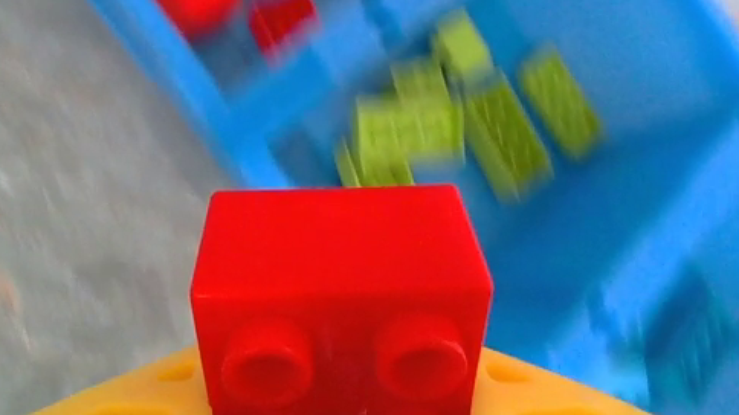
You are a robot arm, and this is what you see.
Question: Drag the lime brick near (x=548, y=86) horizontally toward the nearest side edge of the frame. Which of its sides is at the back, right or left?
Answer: Left.

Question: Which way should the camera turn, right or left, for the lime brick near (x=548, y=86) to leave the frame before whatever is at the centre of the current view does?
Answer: Left.

